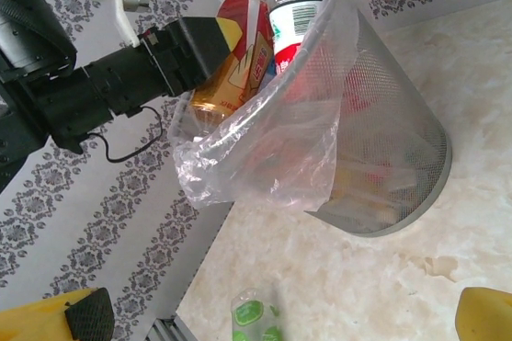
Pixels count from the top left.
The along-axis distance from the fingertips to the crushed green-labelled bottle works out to 27.4 cm.
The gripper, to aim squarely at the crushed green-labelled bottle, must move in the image down.
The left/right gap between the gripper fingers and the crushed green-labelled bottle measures 3.2 cm to the left.
